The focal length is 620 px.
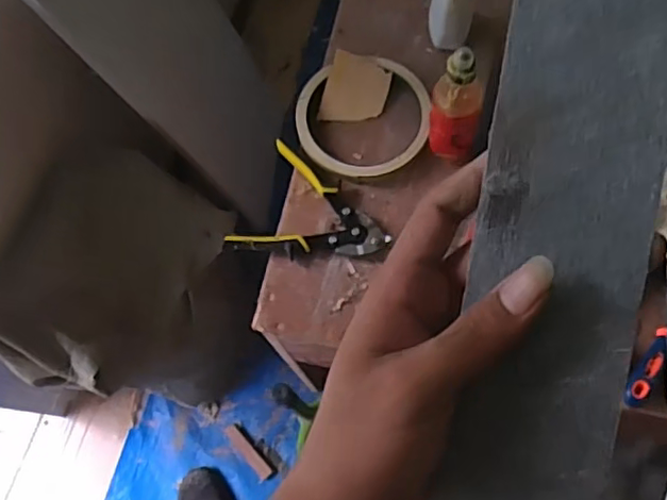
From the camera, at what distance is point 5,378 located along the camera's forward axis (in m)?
1.011

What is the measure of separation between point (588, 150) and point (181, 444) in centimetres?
130.8

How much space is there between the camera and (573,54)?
0.781 feet

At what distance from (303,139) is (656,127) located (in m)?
0.615

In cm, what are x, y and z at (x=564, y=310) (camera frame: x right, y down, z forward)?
(9.1, 2.4, 24.0)

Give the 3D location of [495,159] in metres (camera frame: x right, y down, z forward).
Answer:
(0.065, -0.036, 0.246)

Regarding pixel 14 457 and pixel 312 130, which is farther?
pixel 14 457

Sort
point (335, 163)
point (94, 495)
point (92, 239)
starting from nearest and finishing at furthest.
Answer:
point (335, 163) < point (92, 239) < point (94, 495)

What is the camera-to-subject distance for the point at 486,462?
0.254 m

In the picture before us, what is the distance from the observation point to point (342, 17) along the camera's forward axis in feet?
2.882

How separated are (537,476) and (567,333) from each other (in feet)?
0.200

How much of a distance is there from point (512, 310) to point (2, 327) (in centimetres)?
92.8

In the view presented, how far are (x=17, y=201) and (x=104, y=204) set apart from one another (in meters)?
0.127

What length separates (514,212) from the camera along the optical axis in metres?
0.244

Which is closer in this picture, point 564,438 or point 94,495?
point 564,438

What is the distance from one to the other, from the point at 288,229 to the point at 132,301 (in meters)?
0.388

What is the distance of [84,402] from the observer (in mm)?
1395

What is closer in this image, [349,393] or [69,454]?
[349,393]

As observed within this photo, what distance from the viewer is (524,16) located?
243mm

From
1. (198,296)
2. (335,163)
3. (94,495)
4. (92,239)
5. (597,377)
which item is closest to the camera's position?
(597,377)

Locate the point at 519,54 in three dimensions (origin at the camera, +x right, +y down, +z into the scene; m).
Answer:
(0.074, -0.077, 0.243)

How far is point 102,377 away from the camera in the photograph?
104.7cm

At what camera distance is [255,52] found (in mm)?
1660
